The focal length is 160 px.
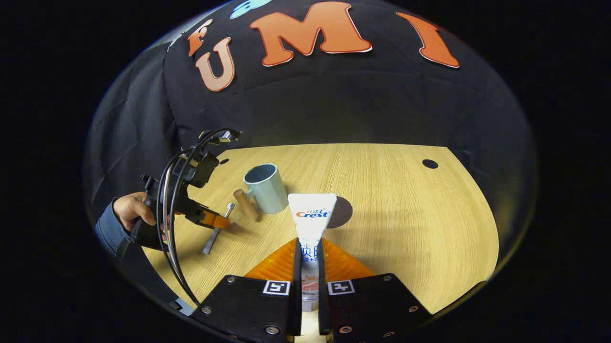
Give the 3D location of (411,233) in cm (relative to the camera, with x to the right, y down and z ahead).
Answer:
(19.8, 12.4, 22.4)

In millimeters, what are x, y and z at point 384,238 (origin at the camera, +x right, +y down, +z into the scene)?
(140, 129, 233)

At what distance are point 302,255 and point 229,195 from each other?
38.0cm

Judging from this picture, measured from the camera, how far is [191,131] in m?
0.723

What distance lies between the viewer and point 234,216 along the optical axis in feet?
1.117

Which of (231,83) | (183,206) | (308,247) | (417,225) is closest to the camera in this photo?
(308,247)

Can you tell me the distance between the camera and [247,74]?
0.465 m

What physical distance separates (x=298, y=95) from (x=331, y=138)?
0.781 ft

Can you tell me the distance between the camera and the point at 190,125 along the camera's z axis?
70.1 cm

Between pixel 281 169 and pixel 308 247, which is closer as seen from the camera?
pixel 308 247

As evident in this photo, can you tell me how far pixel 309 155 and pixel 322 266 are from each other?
501 millimetres

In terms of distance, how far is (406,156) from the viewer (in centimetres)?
45.3

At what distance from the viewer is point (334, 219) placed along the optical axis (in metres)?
0.296

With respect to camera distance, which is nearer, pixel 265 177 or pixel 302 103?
pixel 265 177

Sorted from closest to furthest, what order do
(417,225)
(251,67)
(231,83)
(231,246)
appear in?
1. (417,225)
2. (231,246)
3. (251,67)
4. (231,83)

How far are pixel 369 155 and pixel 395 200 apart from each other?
244mm

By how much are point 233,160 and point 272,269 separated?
66.8 centimetres

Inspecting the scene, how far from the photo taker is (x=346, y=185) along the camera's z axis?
38.6 cm

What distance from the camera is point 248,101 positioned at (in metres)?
0.577

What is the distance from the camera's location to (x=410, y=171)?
38.4cm

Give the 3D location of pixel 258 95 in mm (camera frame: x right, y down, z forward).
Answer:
(-201, -384, 541)

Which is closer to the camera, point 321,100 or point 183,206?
point 183,206

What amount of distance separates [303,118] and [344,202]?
425 millimetres
